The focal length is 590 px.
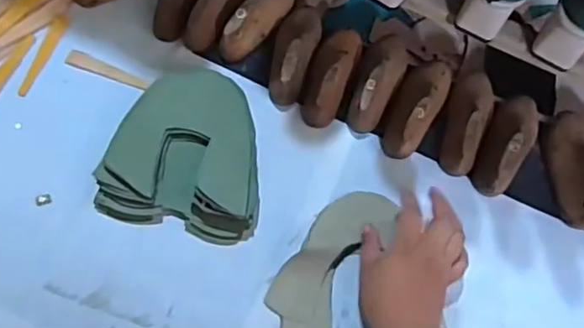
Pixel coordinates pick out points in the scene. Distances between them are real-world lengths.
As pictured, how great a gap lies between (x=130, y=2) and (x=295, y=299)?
0.432 meters

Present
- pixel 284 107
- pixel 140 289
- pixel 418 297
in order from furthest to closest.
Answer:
1. pixel 284 107
2. pixel 140 289
3. pixel 418 297

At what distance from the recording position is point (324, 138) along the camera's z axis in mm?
701

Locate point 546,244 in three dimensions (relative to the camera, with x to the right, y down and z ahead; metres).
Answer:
(0.285, 0.090, 0.673)

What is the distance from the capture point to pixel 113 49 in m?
0.723

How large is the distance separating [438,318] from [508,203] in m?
0.196

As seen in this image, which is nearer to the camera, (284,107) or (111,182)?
(111,182)

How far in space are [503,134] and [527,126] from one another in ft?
0.130

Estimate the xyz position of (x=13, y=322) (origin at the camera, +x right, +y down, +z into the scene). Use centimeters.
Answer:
(-28.8, 16.4, 59.6)

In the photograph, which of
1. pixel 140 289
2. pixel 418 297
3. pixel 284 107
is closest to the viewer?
pixel 418 297

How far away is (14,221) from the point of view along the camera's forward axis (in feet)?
2.070

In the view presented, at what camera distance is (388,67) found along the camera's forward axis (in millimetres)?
678

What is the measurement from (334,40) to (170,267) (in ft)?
1.084

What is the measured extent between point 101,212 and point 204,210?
0.122 m

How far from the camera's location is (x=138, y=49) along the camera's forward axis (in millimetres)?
725

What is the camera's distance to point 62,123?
674mm

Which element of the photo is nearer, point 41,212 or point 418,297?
point 418,297

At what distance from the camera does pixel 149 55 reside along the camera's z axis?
721mm

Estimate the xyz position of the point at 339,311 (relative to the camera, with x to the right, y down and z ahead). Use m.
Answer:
(0.050, 0.156, 0.626)

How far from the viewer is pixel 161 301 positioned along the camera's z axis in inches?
24.26

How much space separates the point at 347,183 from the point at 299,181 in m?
0.055

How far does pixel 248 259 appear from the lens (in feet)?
2.085
